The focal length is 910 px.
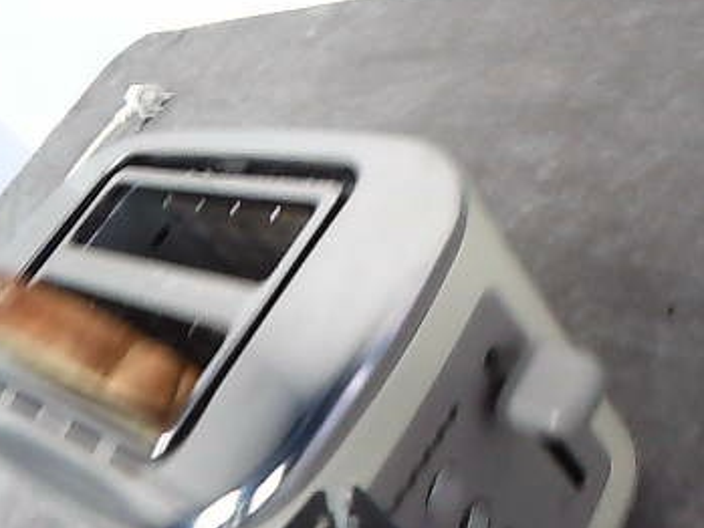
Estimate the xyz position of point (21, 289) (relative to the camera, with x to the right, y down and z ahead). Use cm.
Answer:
(-10.3, 0.8, 28.2)

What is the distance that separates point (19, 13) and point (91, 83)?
0.465ft

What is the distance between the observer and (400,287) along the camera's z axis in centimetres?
25.3

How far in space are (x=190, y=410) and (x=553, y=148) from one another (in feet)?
1.124

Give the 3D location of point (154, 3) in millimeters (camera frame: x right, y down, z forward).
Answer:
(-206, -271, 971)

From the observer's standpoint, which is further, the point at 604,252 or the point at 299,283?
the point at 604,252

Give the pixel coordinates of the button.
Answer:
(559,389)

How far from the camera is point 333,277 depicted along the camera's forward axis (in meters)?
0.266

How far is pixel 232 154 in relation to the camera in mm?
344

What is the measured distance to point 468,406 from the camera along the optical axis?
0.268 metres

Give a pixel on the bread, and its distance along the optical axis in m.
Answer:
[71,351], 0.282 m

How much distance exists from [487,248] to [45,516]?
421 millimetres

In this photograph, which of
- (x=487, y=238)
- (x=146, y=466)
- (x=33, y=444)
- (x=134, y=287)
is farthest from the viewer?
(x=134, y=287)

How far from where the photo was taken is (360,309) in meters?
0.252

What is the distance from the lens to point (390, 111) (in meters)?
0.670

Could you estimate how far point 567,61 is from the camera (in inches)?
23.30

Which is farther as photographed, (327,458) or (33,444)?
(33,444)

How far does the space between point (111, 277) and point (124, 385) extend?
0.211 ft

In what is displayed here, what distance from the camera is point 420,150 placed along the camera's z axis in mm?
292
